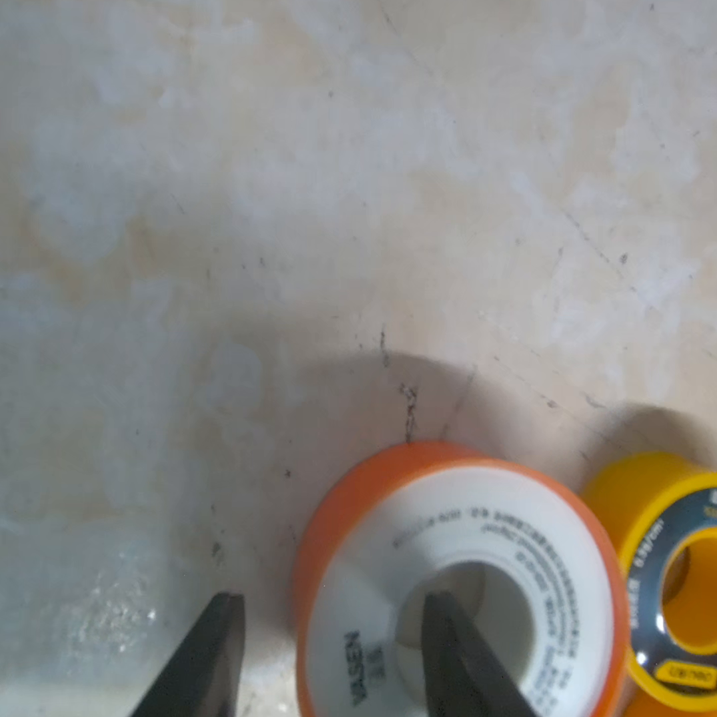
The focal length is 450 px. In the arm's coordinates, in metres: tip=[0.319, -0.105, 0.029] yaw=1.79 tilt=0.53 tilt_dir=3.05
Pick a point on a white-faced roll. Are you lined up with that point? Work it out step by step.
White-faced roll: at (437, 518)
Where the gripper would land: (343, 612)
Gap right in the image ≈ 0.019 m
Gap up in the image ≈ 0.019 m
Image right, in the arm's axes = (cos(yaw), sin(yaw)) = (cos(1.79), sin(1.79)) = (-0.217, 0.976)
Image up, in the arm's axes = (-sin(yaw), cos(yaw)) = (-0.976, -0.217)
Move = gap right · image right + gap up · image up = 0.019 · (-0.217, 0.976) + 0.019 · (-0.976, -0.217) = (-0.023, 0.014) m
Goal = tip + move = (0.319, -0.105) + (-0.023, 0.014) = (0.296, -0.091) m
Distance to move = √((-0.023)² + 0.014²) = 0.027 m
Lined up (within 0.02 m)? 0.027 ≥ 0.02, so no
